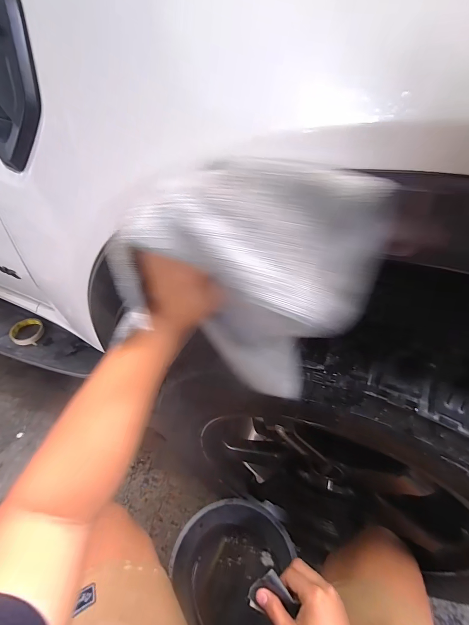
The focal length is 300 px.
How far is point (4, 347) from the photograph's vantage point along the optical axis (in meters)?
0.891

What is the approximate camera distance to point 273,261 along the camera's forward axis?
0.240 m

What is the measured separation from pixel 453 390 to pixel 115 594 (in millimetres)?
623

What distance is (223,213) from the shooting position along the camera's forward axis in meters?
0.245

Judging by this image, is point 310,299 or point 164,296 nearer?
point 310,299

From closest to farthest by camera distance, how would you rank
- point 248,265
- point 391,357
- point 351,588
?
1. point 248,265
2. point 391,357
3. point 351,588

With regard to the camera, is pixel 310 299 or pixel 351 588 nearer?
pixel 310 299

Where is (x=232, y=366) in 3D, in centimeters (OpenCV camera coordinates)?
(-0.3, 6.5, 36.5)

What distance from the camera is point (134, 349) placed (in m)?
0.321

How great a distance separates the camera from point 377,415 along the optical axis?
0.349m

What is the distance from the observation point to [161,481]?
0.967 m

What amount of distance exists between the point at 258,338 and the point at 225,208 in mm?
166

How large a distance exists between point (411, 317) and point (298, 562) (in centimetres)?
38.8

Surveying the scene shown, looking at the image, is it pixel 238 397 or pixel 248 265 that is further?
pixel 238 397

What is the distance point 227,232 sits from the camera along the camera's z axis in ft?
0.797

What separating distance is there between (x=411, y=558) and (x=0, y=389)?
55.97 inches

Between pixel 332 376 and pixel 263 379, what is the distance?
8.2 centimetres

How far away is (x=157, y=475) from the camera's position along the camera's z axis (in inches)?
38.55

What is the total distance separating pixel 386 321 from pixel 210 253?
10.80 inches

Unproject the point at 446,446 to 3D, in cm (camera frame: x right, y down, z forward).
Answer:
(23.3, 14.7, 33.2)

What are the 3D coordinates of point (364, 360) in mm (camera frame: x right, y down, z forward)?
(153, 56, 356)

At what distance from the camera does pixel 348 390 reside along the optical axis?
355mm

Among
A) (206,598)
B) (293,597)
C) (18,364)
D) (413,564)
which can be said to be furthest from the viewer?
(18,364)
